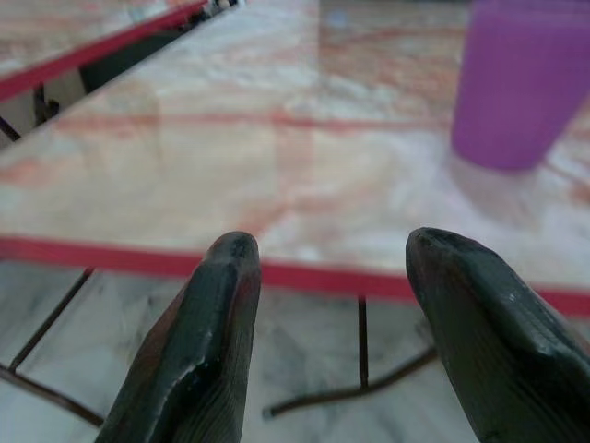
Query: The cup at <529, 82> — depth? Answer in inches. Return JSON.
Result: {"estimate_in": 6.8}
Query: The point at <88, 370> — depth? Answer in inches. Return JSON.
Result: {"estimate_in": 32.5}
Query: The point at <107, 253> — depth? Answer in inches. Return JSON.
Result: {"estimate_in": 6.3}
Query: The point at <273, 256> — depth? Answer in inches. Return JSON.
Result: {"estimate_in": 5.8}
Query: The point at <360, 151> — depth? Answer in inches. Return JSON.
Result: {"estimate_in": 8.4}
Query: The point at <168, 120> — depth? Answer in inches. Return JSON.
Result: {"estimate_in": 9.7}
